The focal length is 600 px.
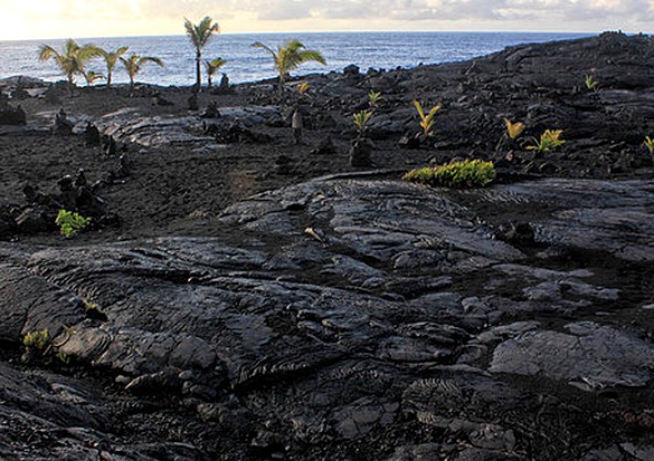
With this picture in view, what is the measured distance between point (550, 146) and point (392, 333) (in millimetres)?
17646

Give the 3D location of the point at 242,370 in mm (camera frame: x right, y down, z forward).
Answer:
(-948, 1562, 6749)

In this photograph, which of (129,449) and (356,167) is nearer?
(129,449)

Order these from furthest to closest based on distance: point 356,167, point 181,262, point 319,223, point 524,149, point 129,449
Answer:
point 524,149, point 356,167, point 319,223, point 181,262, point 129,449

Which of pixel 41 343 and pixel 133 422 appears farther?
pixel 41 343

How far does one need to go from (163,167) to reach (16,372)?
13.8 meters

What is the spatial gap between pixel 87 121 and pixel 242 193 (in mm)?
18189

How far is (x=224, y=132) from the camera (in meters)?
24.6

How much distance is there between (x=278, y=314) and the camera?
302 inches

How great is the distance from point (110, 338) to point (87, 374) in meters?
0.51

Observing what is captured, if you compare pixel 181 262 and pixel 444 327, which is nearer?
pixel 444 327

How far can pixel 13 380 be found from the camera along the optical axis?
6.01 m

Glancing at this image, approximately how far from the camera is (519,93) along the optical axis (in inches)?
1313

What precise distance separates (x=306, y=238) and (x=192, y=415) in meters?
4.83

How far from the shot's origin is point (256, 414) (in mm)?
6285

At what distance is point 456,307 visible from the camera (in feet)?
26.6

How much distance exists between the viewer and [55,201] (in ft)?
46.2

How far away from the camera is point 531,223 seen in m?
11.3

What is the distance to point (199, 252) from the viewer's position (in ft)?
31.8

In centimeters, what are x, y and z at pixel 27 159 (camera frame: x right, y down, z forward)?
(-1092, -262, 2217)

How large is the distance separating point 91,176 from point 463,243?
13.5 metres

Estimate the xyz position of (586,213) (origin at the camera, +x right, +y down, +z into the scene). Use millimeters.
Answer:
(5224, -338, 11843)

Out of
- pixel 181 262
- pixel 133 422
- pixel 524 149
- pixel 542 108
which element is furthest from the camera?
pixel 542 108
